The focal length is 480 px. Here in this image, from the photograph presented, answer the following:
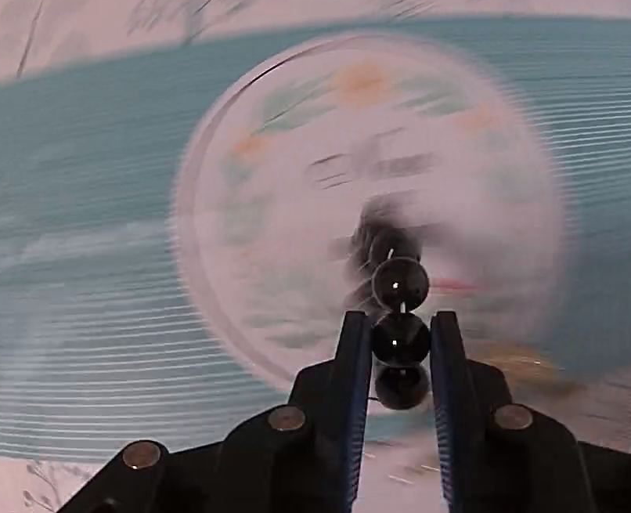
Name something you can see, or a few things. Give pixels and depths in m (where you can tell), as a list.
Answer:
- black bead bracelet [401,286]
- teal mat [63,211]: 0.237 m

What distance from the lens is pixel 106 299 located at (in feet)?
0.739

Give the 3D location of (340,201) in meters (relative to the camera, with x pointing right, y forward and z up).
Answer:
(0.012, 0.235, 0.027)

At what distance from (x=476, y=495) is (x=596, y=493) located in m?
0.020

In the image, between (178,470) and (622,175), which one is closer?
(178,470)

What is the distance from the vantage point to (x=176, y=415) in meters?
0.211

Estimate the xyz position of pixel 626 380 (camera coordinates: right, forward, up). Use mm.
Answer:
(156, 206, -70)

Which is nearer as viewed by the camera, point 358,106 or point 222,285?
point 222,285

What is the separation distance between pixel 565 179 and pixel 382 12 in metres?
0.150

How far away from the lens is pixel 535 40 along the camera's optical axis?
0.259 m

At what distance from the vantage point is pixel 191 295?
225 mm

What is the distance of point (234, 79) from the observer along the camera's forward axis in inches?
10.01

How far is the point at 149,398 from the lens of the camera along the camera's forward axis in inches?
8.39

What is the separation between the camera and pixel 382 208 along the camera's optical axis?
0.233m

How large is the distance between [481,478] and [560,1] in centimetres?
32.5

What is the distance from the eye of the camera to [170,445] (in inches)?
8.17

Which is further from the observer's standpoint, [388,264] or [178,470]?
[388,264]

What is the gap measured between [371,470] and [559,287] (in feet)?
0.421
